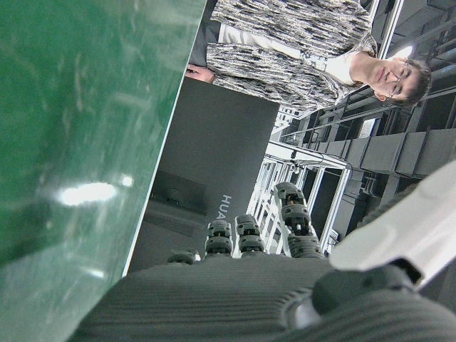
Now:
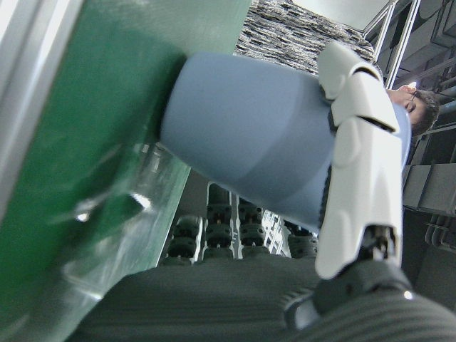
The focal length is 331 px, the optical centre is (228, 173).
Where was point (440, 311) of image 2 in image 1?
on the gripper
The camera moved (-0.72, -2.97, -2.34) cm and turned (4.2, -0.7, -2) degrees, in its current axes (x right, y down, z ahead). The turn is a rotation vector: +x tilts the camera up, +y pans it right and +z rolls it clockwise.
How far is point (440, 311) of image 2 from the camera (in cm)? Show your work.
Match in image 1: it moves with the camera, so can't triangulate
Depth by eye: about 6.7 cm
